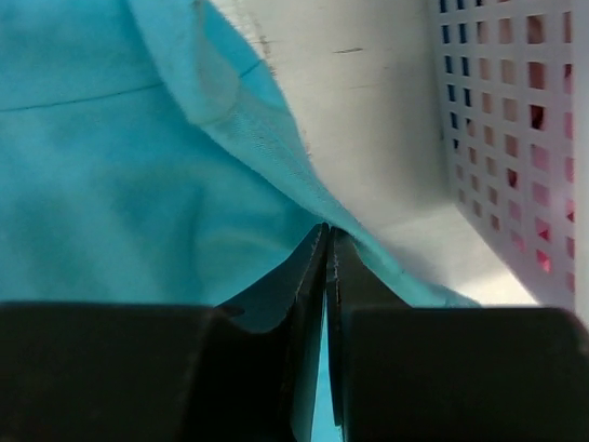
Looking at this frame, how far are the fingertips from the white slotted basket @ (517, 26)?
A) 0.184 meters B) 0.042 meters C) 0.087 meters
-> C
